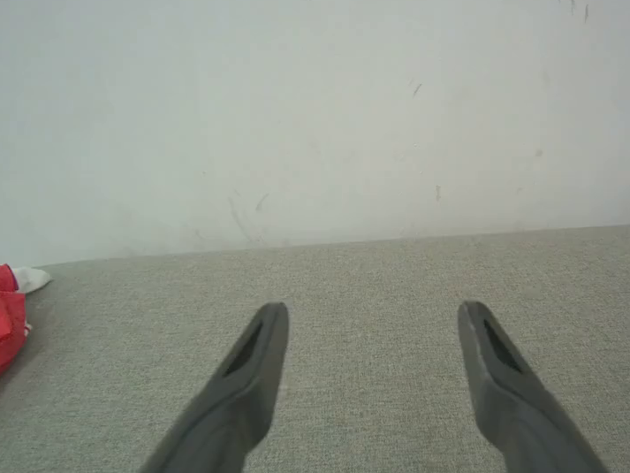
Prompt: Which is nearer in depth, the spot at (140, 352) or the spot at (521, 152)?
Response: The spot at (140, 352) is closest.

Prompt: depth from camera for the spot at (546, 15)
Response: Around 16.8 in.

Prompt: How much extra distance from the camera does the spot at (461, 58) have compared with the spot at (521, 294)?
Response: The spot at (461, 58) sits 5.6 in further back.

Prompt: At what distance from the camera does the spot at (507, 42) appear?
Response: 17.6 in from the camera.

